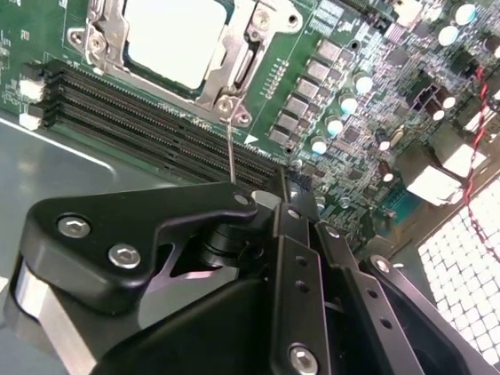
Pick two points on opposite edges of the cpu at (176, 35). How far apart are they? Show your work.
Actual span ≈ 4.4 cm
Edge pixels: (125, 18), (215, 49)
Apparent span = sqrt((215 - 125)^2 + (49 - 18)^2) = 95 px
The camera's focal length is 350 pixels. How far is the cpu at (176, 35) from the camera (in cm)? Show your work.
Distance from the camera = focal length * actual span / apparent span = 350 * 4.4 / 95 = 16.2 cm
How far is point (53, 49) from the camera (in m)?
0.182
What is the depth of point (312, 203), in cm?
14.7
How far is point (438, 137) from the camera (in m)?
0.187
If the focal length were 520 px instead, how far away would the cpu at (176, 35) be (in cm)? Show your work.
Distance from the camera = focal length * actual span / apparent span = 520 * 4.4 / 95 = 24.1 cm
